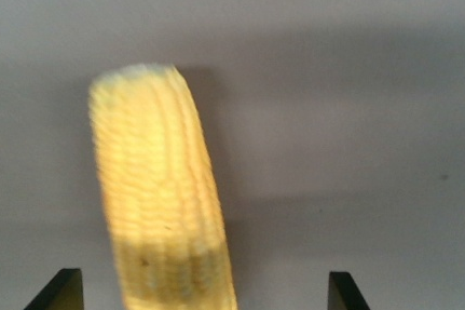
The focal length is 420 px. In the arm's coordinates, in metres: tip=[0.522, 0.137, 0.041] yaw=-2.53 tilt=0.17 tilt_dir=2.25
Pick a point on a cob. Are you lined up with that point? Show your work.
Cob: pixel (167, 225)
Going straight down, the gripper lands at: (210, 267)
Gap right in the image ≈ -0.016 m
Gap up in the image ≈ 0.021 m
Image right, in the arm's axes = (cos(yaw), sin(yaw)) = (cos(-2.53), sin(-2.53)) = (-0.819, -0.574)
Image up, in the arm's axes = (-sin(yaw), cos(yaw)) = (0.574, -0.819)
Move = gap right * image right + gap up * image up = -0.016 * (-0.819, -0.574) + 0.021 * (0.574, -0.819) = (0.025, -0.008) m
Goal = tip + move = (0.522, 0.137) + (0.025, -0.008) = (0.547, 0.129) m
Length of the move = sqrt(0.025^2 + (-0.008)^2) = 0.026 m
Lined up (within 0.02 m)? 0.026 >= 0.02, so no
